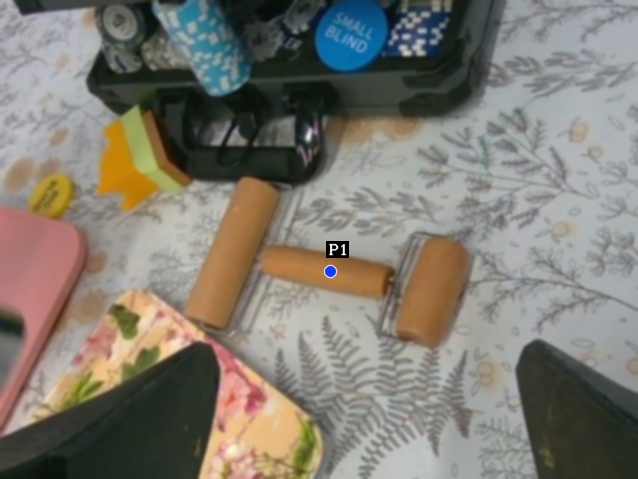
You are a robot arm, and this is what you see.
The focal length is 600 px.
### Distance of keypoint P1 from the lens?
36.7 centimetres

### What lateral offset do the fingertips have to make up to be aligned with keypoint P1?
Left by 2.4 centimetres

